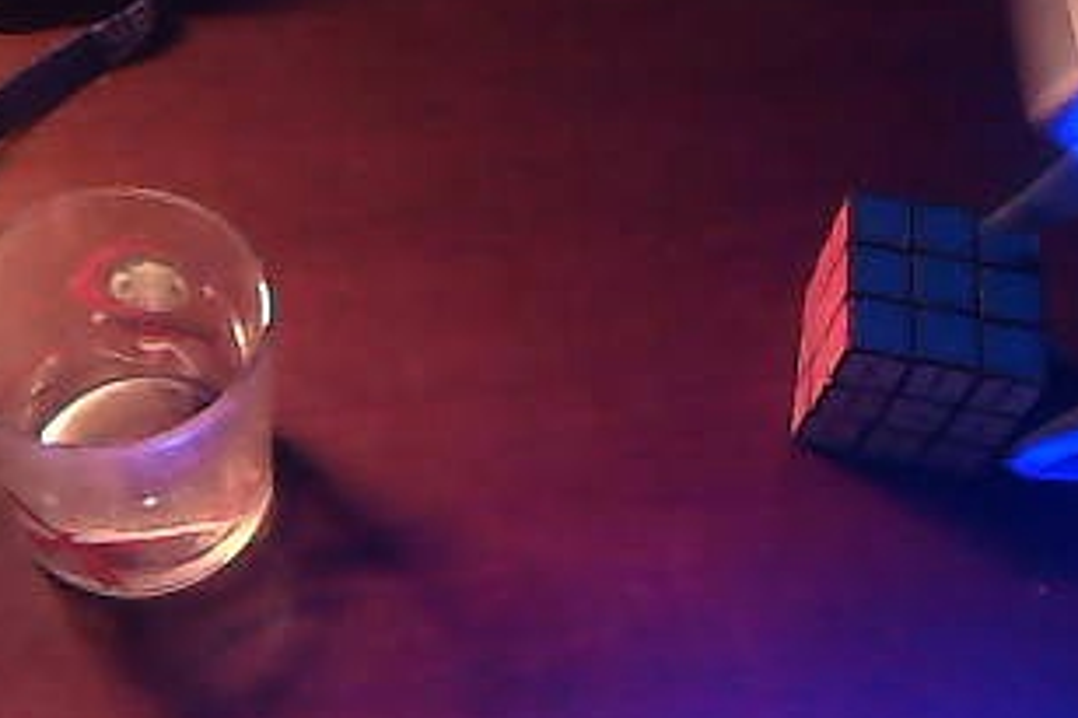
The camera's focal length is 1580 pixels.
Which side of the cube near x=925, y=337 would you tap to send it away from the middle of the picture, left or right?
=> left
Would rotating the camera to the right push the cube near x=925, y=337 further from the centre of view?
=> no
